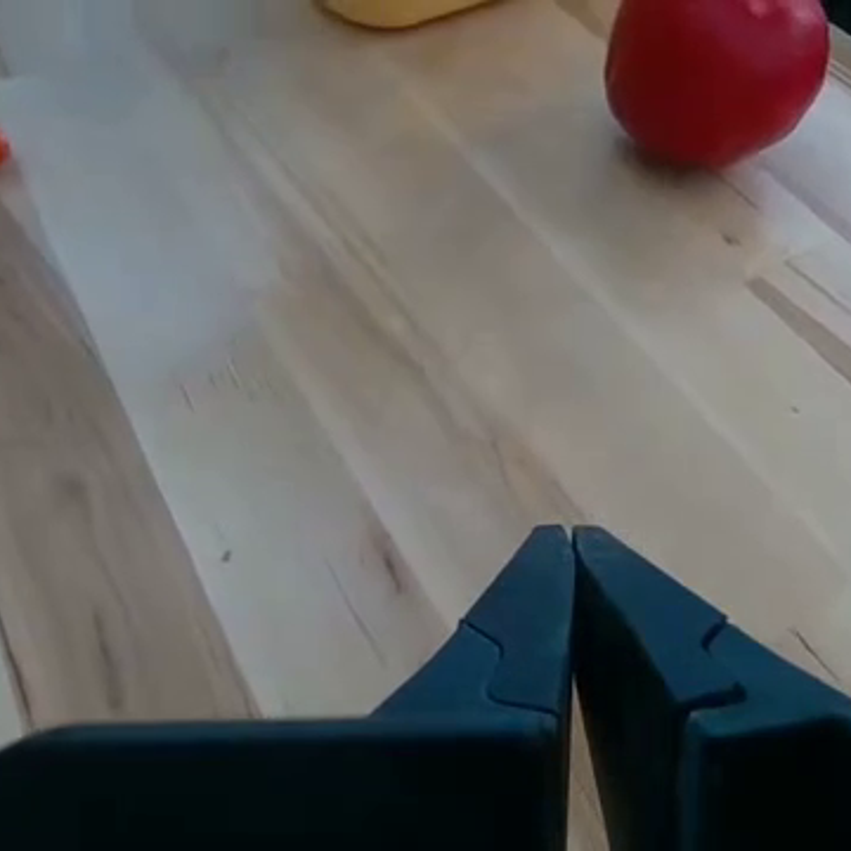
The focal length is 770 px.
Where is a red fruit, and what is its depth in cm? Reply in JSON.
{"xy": [717, 62], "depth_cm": 22.6}
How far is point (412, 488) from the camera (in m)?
0.20
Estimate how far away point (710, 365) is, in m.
0.22
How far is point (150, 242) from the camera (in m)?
0.24
